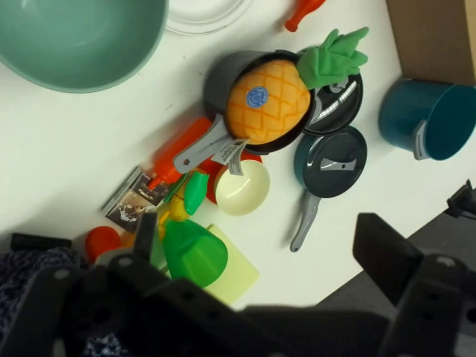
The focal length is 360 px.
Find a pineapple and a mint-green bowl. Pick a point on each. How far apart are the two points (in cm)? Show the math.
Pineapple: at (270, 95), depth ~ 37.4 cm
Mint-green bowl: at (76, 43), depth ~ 37.8 cm
Difference in the image plane ~ 20.8 cm
Depth difference = 37.8 - 37.4 = 0.4 cm
Distance = sqrt(difference in the image plane**2 + depth difference**2) = sqrt(20.8**2 + 0.4**2) = 20.8 cm
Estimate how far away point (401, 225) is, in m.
0.679
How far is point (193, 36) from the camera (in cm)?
43.1
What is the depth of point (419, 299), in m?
0.091
